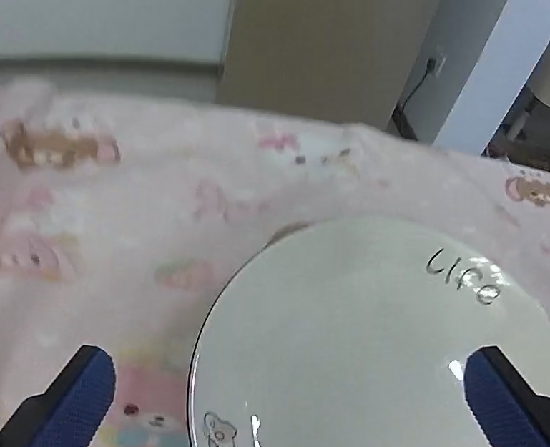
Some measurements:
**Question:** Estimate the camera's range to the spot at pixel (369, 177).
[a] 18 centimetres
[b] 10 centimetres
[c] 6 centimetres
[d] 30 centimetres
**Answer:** d

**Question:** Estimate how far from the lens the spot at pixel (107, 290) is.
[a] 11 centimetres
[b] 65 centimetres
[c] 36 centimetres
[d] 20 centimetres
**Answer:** d

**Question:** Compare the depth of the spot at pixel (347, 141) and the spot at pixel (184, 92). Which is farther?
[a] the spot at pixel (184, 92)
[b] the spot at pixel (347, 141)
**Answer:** a

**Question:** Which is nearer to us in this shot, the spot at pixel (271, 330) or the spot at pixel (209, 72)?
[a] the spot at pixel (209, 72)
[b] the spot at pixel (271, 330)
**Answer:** b

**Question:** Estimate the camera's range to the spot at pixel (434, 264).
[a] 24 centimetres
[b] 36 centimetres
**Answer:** a

